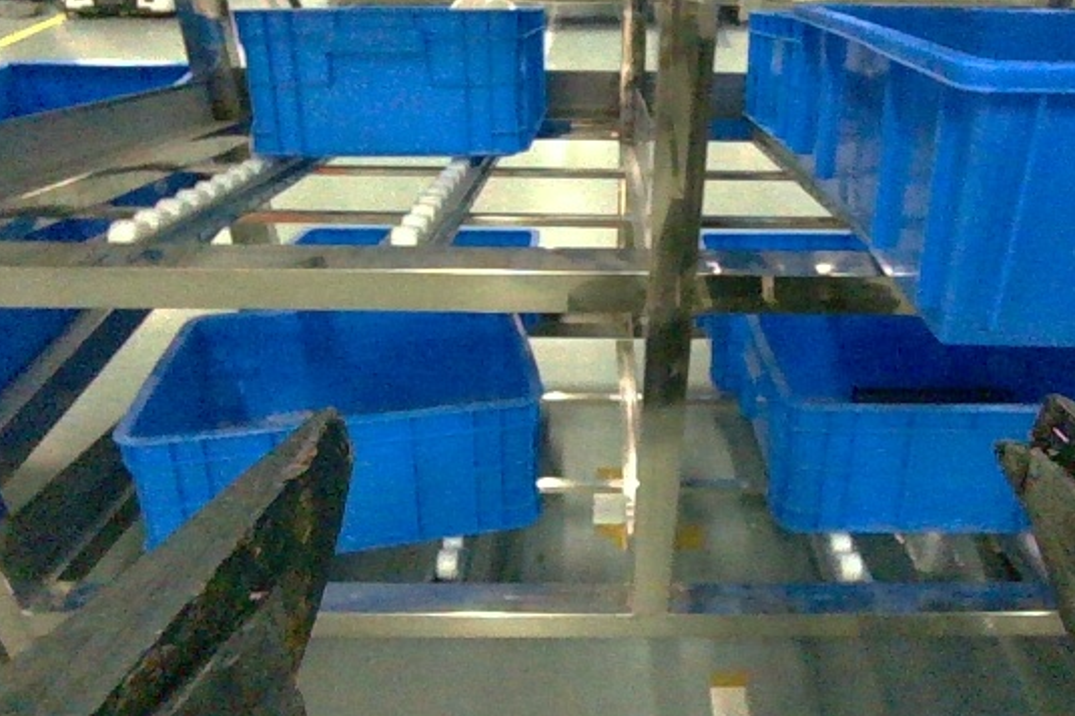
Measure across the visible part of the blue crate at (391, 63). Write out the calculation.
Real span ~ 15.4 cm
Endpoints: (391, 8), (393, 155)
Span in pixels = sqrt((393 - 391)**2 + (155 - 8)**2) = 147 px
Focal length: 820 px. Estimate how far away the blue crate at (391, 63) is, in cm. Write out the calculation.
Depth = focal length * real span / span in pixels = 820 * 15.4 / 147 = 85.9 cm
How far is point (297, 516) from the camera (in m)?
0.08
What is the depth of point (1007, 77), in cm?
42.9
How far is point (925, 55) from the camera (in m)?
0.50
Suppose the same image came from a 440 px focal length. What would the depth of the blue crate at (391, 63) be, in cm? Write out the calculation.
Depth = focal length * real span / span in pixels = 440 * 15.4 / 147 = 46.1 cm
